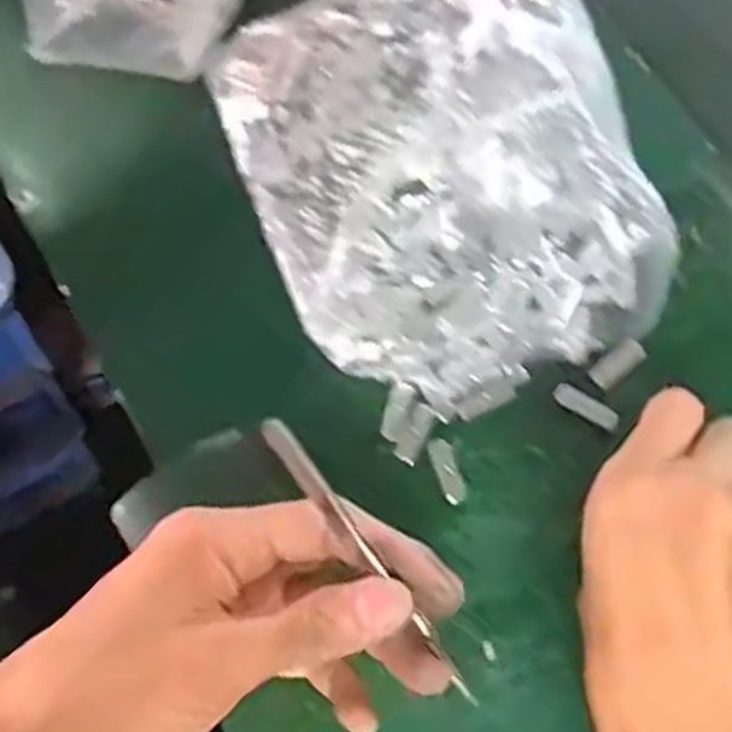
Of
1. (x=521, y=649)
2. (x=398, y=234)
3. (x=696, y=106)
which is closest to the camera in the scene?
(x=521, y=649)

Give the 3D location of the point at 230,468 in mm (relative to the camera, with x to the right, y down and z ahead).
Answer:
(-56, 43, 379)

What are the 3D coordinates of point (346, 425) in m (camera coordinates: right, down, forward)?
(-0.008, 0.025, 0.381)

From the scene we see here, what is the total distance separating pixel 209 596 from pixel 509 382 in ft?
0.545

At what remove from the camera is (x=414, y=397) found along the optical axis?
0.381 m

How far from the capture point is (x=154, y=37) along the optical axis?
40.7 cm

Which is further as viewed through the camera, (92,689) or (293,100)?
(293,100)

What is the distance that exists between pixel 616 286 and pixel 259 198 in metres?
0.159

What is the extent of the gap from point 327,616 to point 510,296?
0.595 ft

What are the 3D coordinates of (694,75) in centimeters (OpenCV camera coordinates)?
(43.1, -37.5, 127.0)

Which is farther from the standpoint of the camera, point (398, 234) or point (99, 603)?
point (398, 234)

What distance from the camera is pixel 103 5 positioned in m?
0.398

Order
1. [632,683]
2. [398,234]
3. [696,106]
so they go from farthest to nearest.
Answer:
[696,106] → [398,234] → [632,683]

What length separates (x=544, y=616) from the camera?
1.150 feet

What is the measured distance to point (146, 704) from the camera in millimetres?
259

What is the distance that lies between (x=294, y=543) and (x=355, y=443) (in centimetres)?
9.7

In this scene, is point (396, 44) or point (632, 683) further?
point (396, 44)

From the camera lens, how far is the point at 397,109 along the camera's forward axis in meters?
0.414

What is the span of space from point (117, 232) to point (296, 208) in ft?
0.350

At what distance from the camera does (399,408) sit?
379 millimetres

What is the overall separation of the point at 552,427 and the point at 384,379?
0.072 meters

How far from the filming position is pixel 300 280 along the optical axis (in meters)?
0.398

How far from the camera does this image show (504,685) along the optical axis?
0.335 meters
